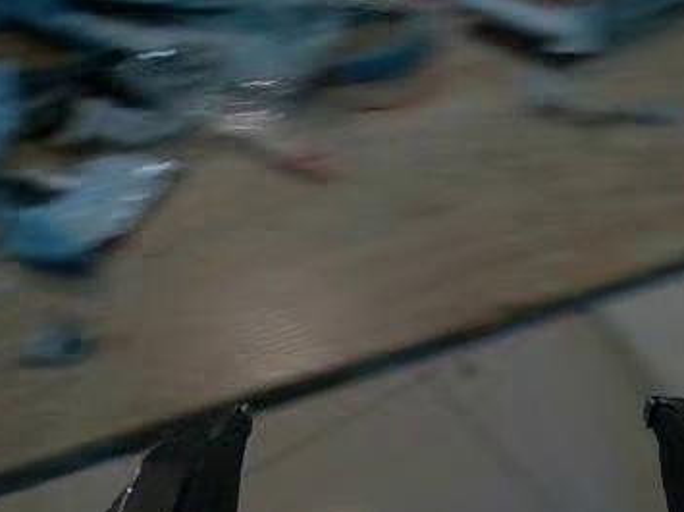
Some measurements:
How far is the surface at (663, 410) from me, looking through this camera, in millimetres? 107 millimetres
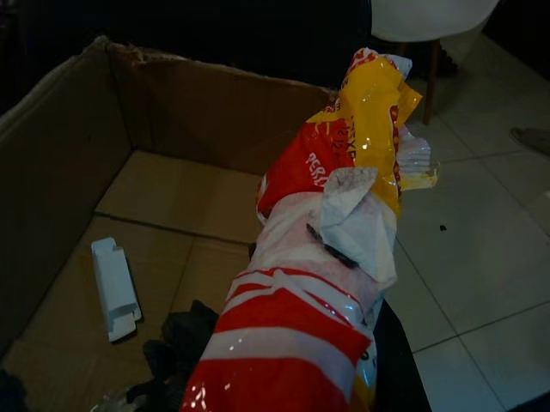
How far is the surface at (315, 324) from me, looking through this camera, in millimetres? 85 millimetres
